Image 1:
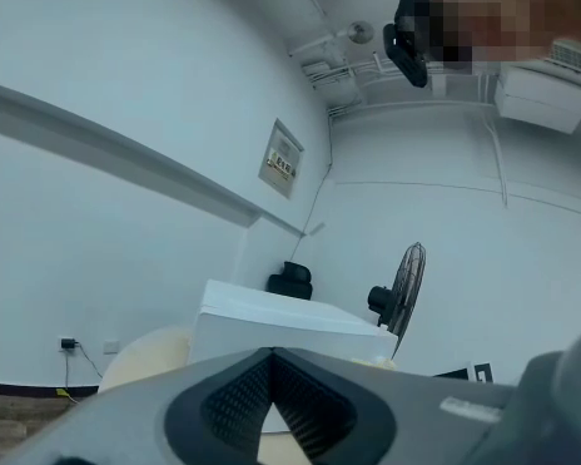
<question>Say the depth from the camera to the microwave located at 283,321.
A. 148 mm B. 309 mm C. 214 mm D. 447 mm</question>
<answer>B</answer>
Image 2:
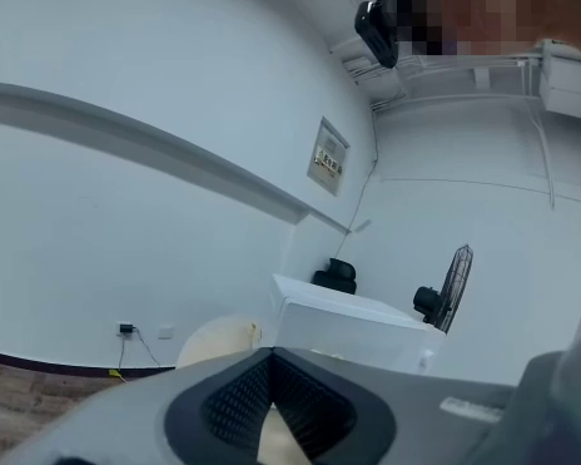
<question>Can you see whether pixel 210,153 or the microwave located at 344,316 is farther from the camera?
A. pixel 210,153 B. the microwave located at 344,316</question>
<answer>A</answer>
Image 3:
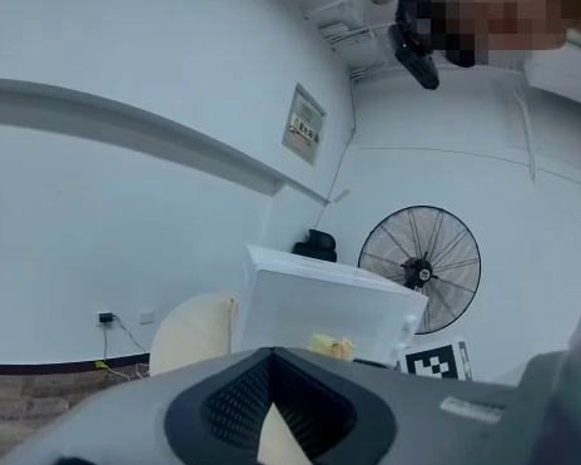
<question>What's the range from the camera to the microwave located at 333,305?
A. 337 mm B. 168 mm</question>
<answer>A</answer>
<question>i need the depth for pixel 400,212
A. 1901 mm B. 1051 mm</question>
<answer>B</answer>
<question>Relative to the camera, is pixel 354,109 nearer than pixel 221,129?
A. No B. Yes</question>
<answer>A</answer>
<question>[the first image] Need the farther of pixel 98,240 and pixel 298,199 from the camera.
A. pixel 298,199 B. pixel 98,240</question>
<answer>A</answer>
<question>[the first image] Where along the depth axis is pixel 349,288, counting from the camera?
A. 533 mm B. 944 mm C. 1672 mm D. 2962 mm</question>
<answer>C</answer>
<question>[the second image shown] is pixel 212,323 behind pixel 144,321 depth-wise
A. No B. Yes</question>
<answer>A</answer>
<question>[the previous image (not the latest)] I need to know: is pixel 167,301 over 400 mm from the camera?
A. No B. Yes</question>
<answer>B</answer>
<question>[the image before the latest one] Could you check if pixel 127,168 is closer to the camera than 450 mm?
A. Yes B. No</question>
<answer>B</answer>
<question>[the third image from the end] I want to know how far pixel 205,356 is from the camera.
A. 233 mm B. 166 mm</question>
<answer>A</answer>
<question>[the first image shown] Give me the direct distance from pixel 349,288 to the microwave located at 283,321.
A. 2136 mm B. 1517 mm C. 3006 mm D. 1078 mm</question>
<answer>B</answer>
